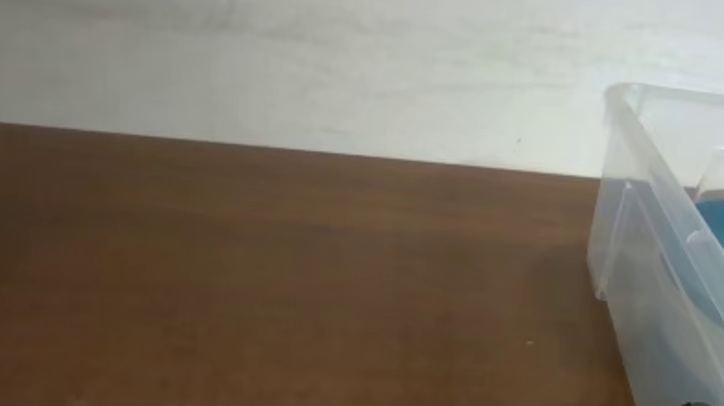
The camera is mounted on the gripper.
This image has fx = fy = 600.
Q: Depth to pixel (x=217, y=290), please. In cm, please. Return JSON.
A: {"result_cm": 41.3}
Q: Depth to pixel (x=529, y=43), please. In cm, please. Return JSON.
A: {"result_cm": 57.1}
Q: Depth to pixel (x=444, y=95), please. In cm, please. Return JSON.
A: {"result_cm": 59.9}
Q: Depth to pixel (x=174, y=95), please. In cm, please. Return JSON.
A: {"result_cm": 62.1}
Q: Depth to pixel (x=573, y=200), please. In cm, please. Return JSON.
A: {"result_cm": 57.8}
